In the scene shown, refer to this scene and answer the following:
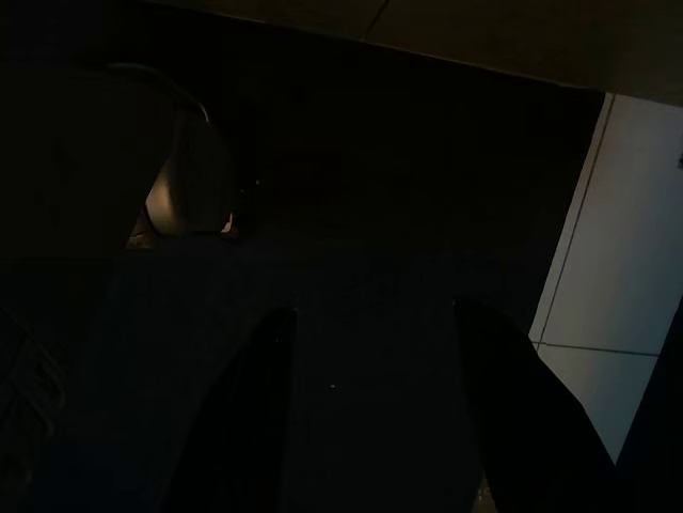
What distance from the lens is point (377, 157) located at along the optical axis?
634 millimetres

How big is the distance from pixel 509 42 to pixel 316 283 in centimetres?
40.9

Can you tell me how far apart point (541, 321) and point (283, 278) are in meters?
0.454

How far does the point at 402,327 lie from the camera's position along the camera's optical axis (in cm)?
71.4

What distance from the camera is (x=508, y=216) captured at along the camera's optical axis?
27.21 inches

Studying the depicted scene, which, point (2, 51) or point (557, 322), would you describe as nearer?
point (2, 51)

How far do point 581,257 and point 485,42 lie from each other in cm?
43.0

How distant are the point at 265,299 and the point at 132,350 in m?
0.216

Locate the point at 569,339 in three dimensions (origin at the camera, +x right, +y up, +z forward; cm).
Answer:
(40.2, -15.9, 77.3)

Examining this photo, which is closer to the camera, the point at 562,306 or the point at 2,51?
the point at 2,51

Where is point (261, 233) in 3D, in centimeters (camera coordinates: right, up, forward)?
(-12.1, 2.5, 63.8)

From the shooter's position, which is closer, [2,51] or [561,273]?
[2,51]

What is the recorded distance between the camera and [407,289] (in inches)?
27.43

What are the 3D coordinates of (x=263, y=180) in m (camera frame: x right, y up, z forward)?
(-0.116, 0.100, 0.616)

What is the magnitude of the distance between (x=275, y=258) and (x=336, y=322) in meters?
0.144

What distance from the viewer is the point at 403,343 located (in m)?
0.722

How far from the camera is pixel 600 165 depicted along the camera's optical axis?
692 millimetres

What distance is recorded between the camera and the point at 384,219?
659 mm

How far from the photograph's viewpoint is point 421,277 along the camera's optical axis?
2.278 ft

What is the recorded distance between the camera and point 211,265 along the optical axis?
0.641 m

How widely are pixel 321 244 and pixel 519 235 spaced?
1.055 feet
